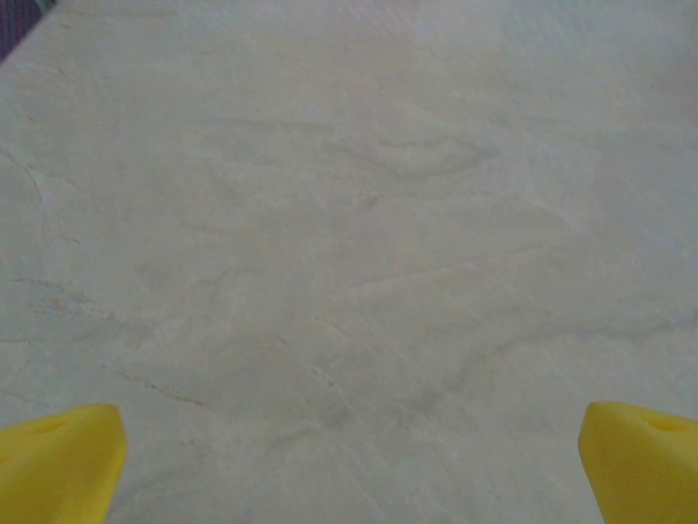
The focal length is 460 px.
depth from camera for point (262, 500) 6.3 in.
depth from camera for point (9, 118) 10.8 in.
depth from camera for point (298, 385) 7.2 in.
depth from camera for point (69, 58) 12.2 in.
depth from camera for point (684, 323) 8.0 in.
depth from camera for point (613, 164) 10.3 in.
